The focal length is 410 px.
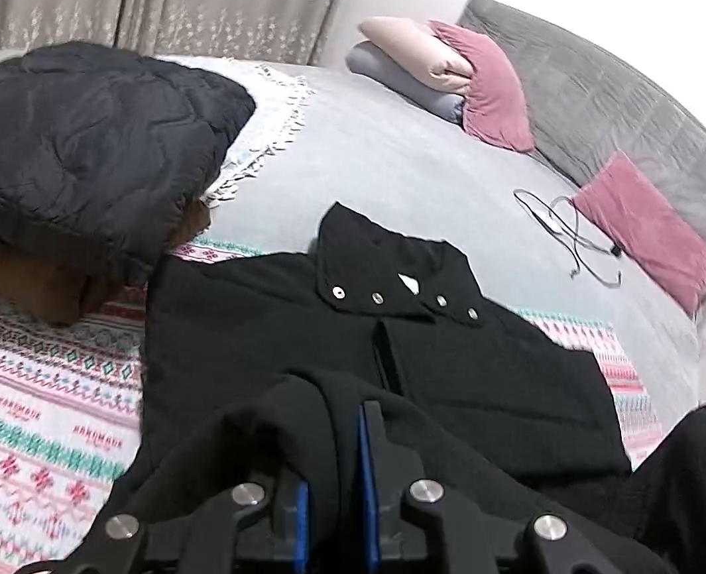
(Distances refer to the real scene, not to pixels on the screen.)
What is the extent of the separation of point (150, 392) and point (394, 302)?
0.875 ft

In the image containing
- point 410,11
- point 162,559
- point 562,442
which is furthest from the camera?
point 410,11

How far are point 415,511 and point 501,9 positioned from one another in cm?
238.0

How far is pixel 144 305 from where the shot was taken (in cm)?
33.7

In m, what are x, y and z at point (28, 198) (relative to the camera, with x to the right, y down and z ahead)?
(-0.221, -0.066, 0.208)

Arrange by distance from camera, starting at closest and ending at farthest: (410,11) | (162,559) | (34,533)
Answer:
(162,559)
(34,533)
(410,11)

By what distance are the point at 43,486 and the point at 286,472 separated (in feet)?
0.763

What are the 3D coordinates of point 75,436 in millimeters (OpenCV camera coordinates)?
(-197, 102, 224)

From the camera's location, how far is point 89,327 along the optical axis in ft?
0.967

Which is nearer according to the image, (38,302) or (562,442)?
(38,302)

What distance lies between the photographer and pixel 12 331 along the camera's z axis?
256mm

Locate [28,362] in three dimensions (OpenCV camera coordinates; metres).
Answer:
(-0.260, 0.055, 0.245)

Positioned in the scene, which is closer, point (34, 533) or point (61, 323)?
point (34, 533)

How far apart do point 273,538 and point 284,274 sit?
34.5 cm

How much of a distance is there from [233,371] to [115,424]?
0.329 ft

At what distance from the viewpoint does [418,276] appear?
502 millimetres

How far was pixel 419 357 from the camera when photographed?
14.75 inches

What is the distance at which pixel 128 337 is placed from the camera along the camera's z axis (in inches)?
12.03

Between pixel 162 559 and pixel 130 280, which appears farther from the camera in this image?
pixel 130 280

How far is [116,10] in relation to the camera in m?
1.272

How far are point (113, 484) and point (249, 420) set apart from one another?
19.2 cm

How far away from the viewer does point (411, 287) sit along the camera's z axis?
477 mm

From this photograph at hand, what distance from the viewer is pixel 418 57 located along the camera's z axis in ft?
4.536
